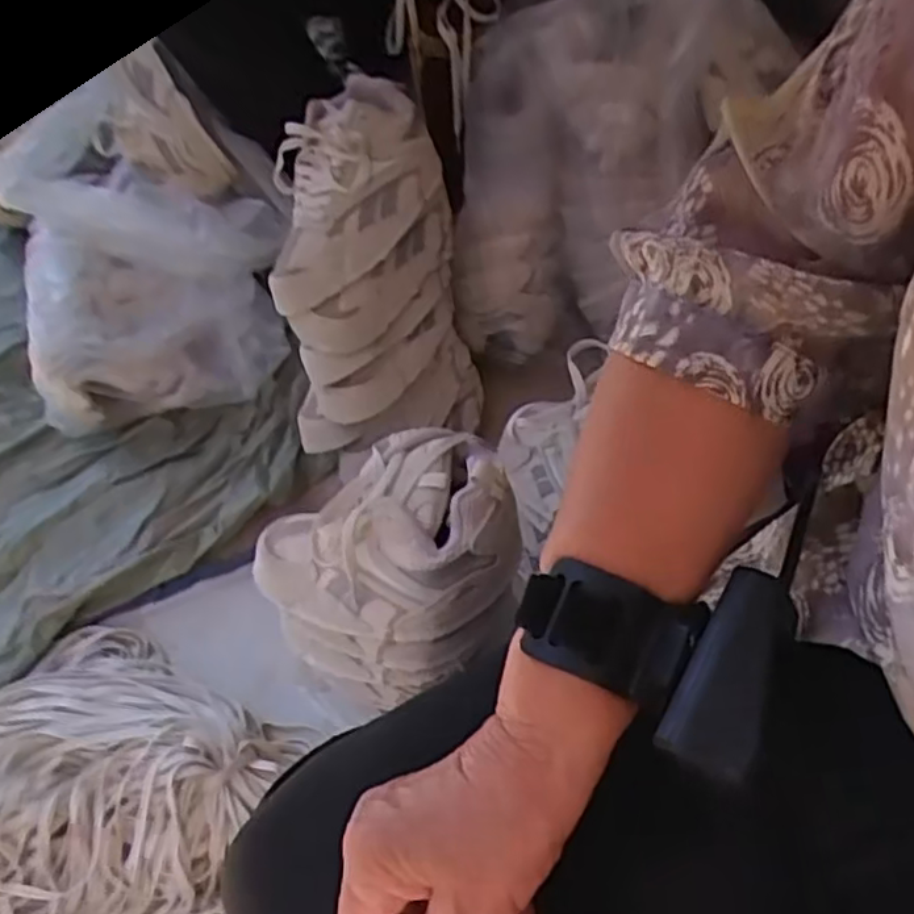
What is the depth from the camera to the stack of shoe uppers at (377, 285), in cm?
83.9
